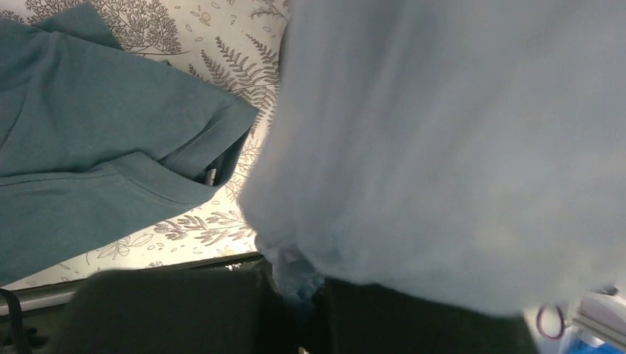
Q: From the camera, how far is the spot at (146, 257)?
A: 0.313 meters
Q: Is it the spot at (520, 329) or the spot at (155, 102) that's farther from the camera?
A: the spot at (155, 102)
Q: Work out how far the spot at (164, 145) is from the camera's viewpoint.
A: 0.273 meters
